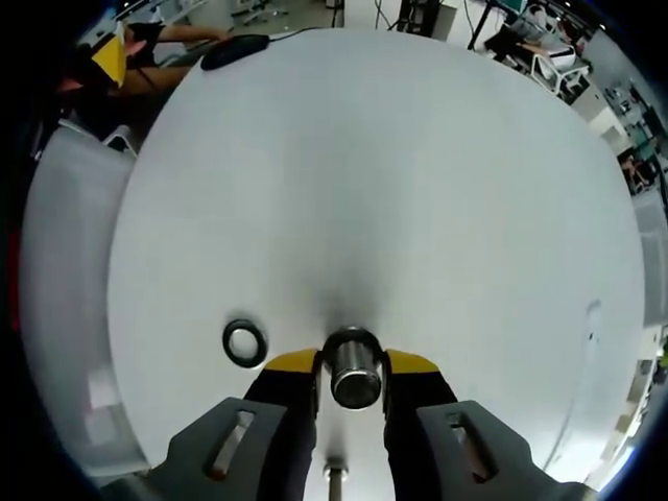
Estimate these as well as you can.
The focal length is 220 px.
- The large upright bolt at x=356, y=382 is how far from the camera in centimetres? Format: JSON
- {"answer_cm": 7.0}
- Check whether the spot at x=230, y=123 lies at a greater depth than the spot at x=429, y=284. Format: JSON
- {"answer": true}
- What's the camera depth reading for the spot at x=511, y=206 in centimetres? Format: JSON
- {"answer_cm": 15.3}
- I want to know how far the spot at x=236, y=141 is from the camera. Use centimetres. Format: JSON
- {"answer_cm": 16.4}
- What's the camera depth reading for the spot at x=340, y=103 in centimetres? Format: JSON
- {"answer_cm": 17.2}
- How far are the large upright bolt at x=356, y=382 and the spot at x=511, y=206 from each other in centimetres? Format: JSON
- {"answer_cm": 19.0}
